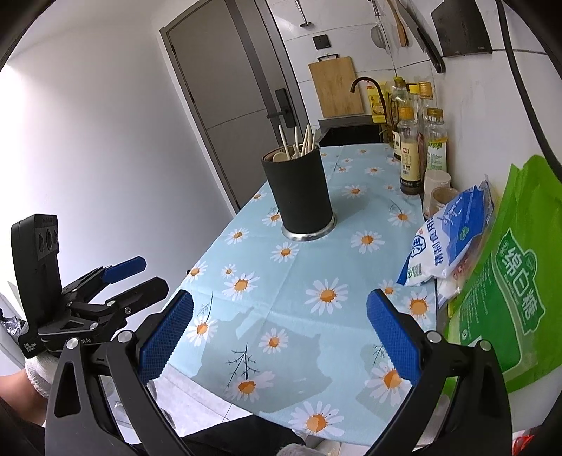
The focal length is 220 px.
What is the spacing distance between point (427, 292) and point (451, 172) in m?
0.251

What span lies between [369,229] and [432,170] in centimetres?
17.4

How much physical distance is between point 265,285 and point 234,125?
4.844 feet

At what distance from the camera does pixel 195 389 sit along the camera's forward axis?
3.241 feet

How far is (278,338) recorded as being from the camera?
10.77 inches

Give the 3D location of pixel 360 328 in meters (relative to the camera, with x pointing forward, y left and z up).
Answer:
(0.248, -0.106, -0.125)

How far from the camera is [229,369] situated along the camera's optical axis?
250mm

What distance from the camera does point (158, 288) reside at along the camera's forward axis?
0.145 metres

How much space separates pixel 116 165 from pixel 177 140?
572 millimetres

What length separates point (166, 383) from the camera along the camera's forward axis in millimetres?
1038

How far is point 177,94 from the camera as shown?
138.8 cm

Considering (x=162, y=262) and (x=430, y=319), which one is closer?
(x=430, y=319)

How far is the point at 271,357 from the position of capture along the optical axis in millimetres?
252

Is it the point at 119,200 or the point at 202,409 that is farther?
the point at 119,200

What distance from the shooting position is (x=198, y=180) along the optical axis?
173.5 cm

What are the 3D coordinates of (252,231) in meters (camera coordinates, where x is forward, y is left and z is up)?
(0.504, 0.062, 0.004)

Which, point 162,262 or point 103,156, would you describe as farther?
point 162,262

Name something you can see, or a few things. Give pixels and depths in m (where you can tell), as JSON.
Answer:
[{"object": "black cylindrical utensil holder", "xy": [301, 191], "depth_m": 0.366}, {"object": "daisy-print tablecloth", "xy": [316, 267], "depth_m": 0.359}, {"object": "blue-white salt bag", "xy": [450, 239], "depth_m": 0.218}, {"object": "green sugar bag", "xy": [506, 288]}]
